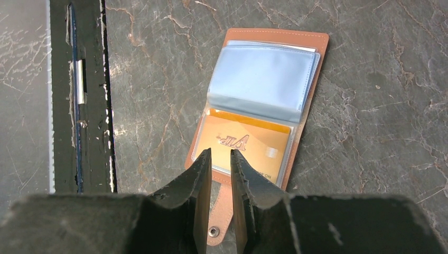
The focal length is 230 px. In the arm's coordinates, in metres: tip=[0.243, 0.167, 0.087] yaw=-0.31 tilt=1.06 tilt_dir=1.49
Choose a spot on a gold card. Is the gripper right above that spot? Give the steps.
Gold card: pixel (232, 130)
Going straight down, the gripper lands at: (251, 154)
Offset right in the picture ≈ -0.016 m
Offset up in the picture ≈ 0.022 m
Picture right, in the arm's axes = (cos(yaw), sin(yaw)) = (cos(-0.31), sin(-0.31)) = (0.952, -0.305)
Picture up, in the arm's axes = (-sin(yaw), cos(yaw)) = (0.305, 0.952)
Move = offset right × picture right + offset up × picture up = -0.016 × (0.952, -0.305) + 0.022 × (0.305, 0.952) = (-0.009, 0.026) m
New position = tip + move = (0.243, 0.167) + (-0.009, 0.026) = (0.234, 0.193) m
Distance to move = √((-0.009)² + 0.026²) = 0.028 m
Lined up (within 0.02 m)? 0.028 ≥ 0.02, so no
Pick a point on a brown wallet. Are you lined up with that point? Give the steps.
Brown wallet: pixel (287, 37)
Going straight down, the gripper lands at: (251, 154)
Offset right in the picture ≈ 0.039 m
Offset up in the picture ≈ 0.109 m
Picture right, in the arm's axes = (cos(yaw), sin(yaw)) = (cos(-0.31), sin(-0.31)) = (0.952, -0.305)
Picture up, in the arm's axes = (-sin(yaw), cos(yaw)) = (0.305, 0.952)
Move = offset right × picture right + offset up × picture up = 0.039 × (0.952, -0.305) + 0.109 × (0.305, 0.952) = (0.070, 0.092) m
New position = tip + move = (0.243, 0.167) + (0.070, 0.092) = (0.313, 0.259) m
Distance to move = √(0.070² + 0.092²) = 0.116 m
Lined up (within 0.02 m)? 0.116 ≥ 0.02, so no
